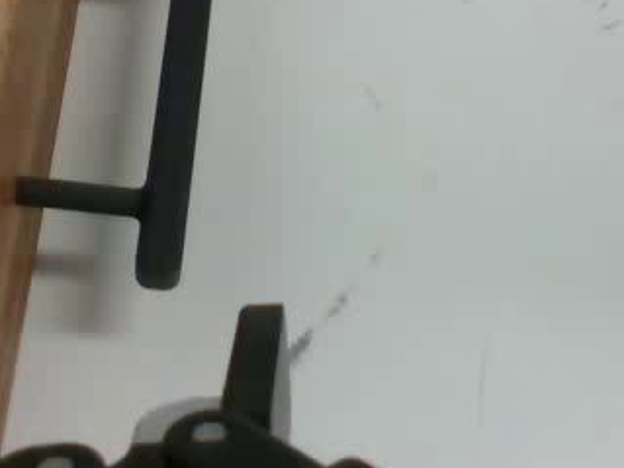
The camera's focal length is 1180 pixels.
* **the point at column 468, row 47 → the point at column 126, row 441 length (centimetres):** 21.7
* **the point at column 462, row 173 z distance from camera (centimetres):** 47.2
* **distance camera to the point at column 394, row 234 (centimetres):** 45.8
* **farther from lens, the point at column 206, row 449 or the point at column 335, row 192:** point at column 335, row 192
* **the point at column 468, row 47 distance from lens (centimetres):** 49.9
